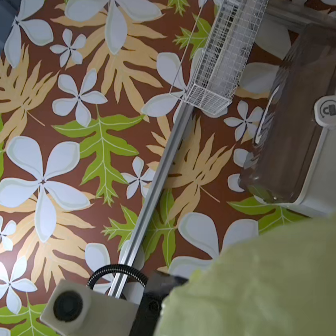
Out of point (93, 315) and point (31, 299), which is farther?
point (31, 299)

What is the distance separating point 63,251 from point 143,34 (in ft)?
1.906

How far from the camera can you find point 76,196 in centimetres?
72.0

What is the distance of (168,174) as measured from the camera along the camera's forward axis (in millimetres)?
706

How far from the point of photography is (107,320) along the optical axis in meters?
0.222

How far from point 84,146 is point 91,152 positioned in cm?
2.6

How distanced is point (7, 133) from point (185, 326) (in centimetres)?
80.8

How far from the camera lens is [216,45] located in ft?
2.203

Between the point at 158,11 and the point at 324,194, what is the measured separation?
58.3 cm

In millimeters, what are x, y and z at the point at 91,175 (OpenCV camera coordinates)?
(-204, 19, 720)

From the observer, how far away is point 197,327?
0.253 feet

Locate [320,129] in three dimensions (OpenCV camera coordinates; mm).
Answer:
(277, -65, 486)

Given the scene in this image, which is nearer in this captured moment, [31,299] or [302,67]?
[302,67]

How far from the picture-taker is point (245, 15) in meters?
0.540

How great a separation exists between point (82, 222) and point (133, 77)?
1.261 feet

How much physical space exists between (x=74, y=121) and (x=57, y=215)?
23.9 cm

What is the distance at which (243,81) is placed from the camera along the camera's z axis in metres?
0.706

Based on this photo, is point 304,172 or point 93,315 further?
point 304,172

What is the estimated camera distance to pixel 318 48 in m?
0.515

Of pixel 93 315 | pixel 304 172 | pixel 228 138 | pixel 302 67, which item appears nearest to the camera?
pixel 93 315

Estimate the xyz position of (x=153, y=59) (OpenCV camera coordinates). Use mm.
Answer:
(-39, -268, 720)

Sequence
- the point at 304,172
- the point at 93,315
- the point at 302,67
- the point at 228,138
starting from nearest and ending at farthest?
the point at 93,315 < the point at 304,172 < the point at 302,67 < the point at 228,138

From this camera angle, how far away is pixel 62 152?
28.66 inches
